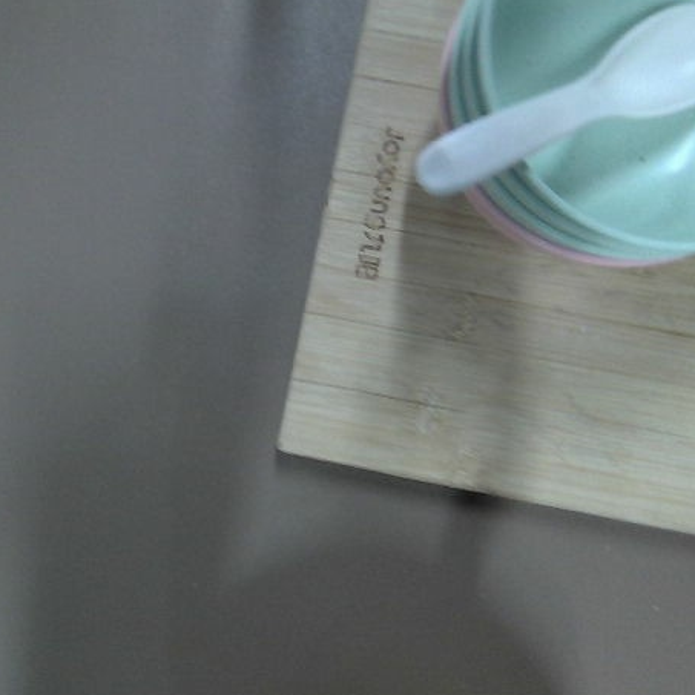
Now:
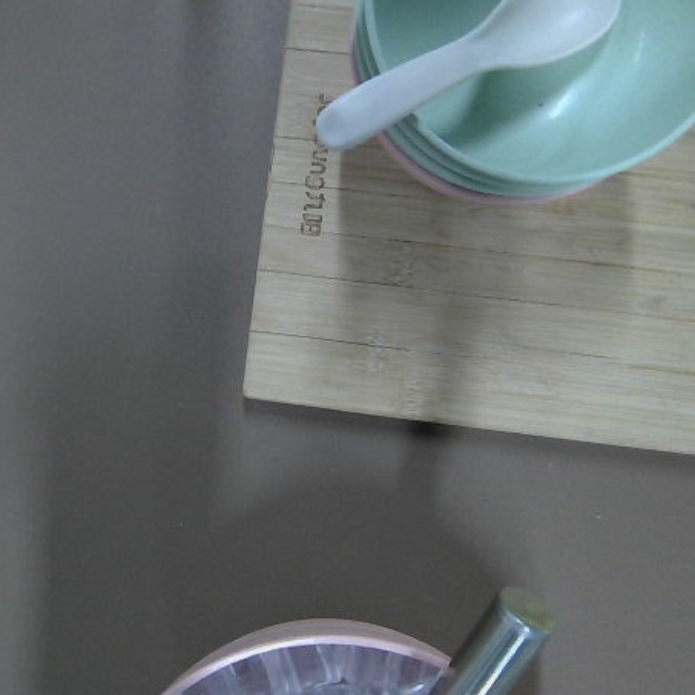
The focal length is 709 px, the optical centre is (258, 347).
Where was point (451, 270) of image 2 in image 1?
[517, 329]
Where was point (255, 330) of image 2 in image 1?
[297, 378]
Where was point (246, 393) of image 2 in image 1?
[281, 446]
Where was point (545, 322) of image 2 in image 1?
[615, 393]
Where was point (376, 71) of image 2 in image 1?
[482, 109]
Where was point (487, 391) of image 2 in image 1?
[547, 464]
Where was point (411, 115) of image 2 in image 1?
[521, 161]
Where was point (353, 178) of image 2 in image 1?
[416, 221]
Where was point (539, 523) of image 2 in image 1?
[594, 613]
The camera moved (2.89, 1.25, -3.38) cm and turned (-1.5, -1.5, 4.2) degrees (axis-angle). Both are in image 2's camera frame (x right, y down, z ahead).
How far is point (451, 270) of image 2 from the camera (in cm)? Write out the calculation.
Same point in image 1: (517, 329)
Lens distortion: small
With the camera's turn undone = (517, 329) rotated by (1.5, 1.5, -4.2) degrees = (536, 290)
Parallax in x = 536 - 451 = 85 px
Pixels from centre = 536 - 258 = 278 px
Depth = (focal length * move right - pixels from centre * move ahead) / parallax = (709 * 2.89 - 278 * (-3.38)) / 85 = (2049.01 - (-939.64)) / 85 = 2988.65 / 85 = 35.2 cm
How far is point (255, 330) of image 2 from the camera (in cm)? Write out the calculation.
Same point in image 1: (297, 378)
Lens distortion: small
With the camera's turn undone = (297, 378) rotated by (1.5, 1.5, -4.2) degrees = (317, 356)
Parallax in x = 317 - 255 = 62 px
Pixels from centre = 317 - 258 = 59 px
Depth = (focal length * move right - pixels from centre * move ahead) / parallax = (709 * 2.89 - 59 * (-3.38)) / 62 = (2049.01 - (-199.42)) / 62 = 2248.43 / 62 = 36.3 cm
